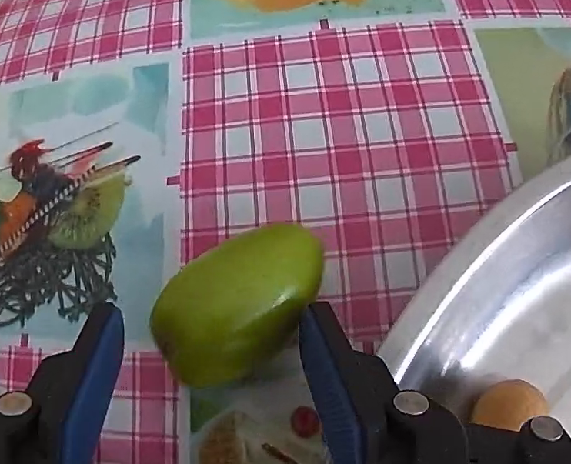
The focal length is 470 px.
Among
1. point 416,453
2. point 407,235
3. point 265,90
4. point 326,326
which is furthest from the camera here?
point 265,90

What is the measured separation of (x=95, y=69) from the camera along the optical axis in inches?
7.49

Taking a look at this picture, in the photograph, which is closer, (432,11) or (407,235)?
(407,235)

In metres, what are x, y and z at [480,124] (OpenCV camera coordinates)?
(0.076, -0.039, 0.167)

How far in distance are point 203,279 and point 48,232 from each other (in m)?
0.08

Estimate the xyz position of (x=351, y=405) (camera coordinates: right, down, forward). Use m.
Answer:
(0.013, 0.033, 0.085)

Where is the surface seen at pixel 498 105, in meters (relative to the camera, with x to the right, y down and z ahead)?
(0.086, -0.047, 0.169)

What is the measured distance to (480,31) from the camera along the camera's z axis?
179mm

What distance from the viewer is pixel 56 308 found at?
0.16 meters

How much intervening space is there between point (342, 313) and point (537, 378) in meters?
0.07

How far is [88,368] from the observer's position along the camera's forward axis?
8.7cm

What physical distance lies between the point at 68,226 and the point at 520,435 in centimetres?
16.3

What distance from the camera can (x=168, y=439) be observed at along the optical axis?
0.464 feet

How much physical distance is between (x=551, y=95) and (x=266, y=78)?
12.0 cm

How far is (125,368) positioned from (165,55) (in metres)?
0.13

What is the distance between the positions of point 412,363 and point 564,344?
2.68 inches

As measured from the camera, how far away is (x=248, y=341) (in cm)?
12.3

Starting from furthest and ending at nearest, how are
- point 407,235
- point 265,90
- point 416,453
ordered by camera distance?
point 265,90, point 407,235, point 416,453

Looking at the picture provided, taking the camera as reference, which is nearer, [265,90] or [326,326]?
[326,326]

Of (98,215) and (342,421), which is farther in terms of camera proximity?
(98,215)

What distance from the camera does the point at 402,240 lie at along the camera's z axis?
0.516ft

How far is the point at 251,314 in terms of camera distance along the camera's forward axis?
0.403 ft

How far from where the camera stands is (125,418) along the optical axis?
0.14m
